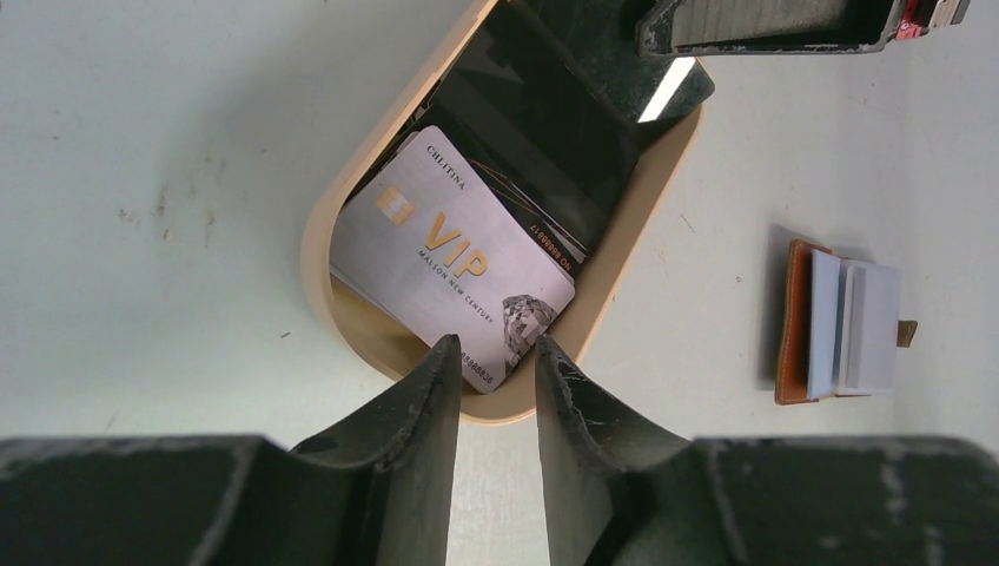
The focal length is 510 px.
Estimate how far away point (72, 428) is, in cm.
14.3
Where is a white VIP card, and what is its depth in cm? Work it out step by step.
Location: (435, 252)
Endpoints: (399, 320), (503, 207)
Span in pixels = sqrt((503 - 399)^2 + (320 - 207)^2) = 154 px
Real span ≈ 5.4 cm
Distance = focal length * real span / span in pixels = 510 * 5.4 / 154 = 17.9 cm
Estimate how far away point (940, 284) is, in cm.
47.7
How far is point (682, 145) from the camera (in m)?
0.212
